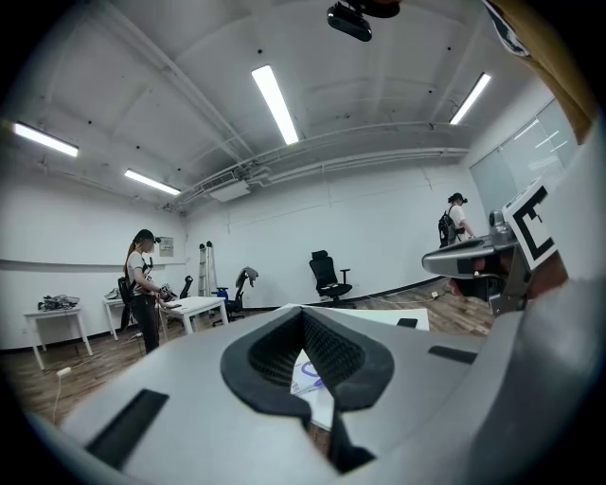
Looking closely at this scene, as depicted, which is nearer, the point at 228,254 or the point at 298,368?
the point at 298,368

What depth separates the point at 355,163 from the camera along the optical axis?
2701 millimetres

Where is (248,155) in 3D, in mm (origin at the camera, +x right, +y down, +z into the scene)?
(-1209, -1939, 2925)

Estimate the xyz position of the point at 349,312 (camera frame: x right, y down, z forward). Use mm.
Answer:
(275, 409, 730)

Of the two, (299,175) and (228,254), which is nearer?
(299,175)

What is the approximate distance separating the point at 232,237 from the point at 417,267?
14.646ft

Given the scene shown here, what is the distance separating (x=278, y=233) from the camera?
3.26m

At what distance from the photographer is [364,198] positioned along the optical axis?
2959 mm

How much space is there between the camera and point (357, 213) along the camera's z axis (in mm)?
2956

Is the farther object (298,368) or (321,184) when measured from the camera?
(321,184)

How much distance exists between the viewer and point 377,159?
8.578 ft

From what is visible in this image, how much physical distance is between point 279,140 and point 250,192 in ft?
4.95

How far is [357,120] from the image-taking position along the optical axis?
8.431 ft

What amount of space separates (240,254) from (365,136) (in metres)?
4.12

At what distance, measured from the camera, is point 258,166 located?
2895 mm

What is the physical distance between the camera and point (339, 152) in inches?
121.15

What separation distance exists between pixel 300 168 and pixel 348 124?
5.409 ft
